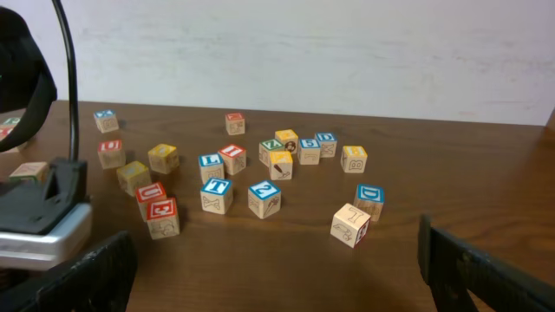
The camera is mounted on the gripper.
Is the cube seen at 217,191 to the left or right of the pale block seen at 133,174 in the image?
right

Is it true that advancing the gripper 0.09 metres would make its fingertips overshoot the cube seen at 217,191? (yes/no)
no

